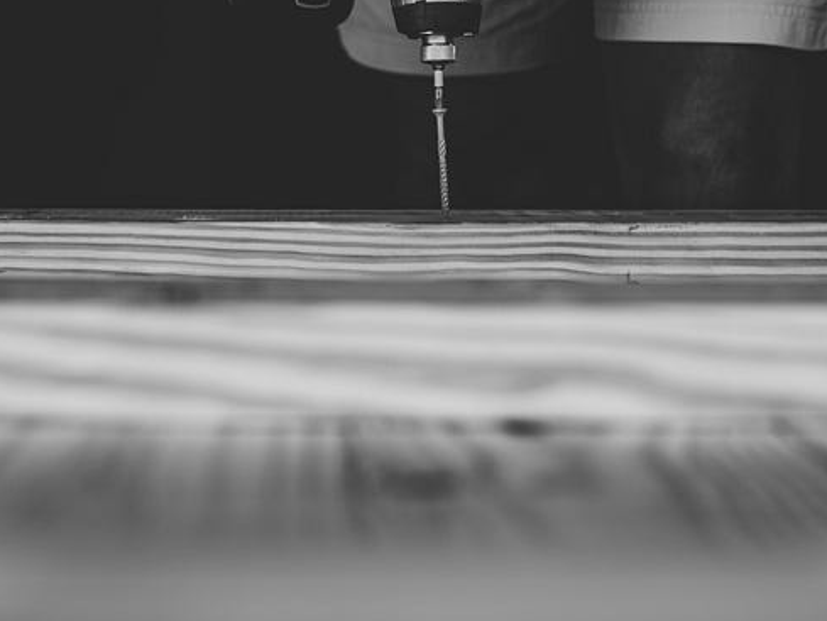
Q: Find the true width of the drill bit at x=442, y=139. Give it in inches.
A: 0.2 in
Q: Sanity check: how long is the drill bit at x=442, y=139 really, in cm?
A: Maybe 8.7 cm.
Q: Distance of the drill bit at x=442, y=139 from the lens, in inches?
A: 51.2 in.
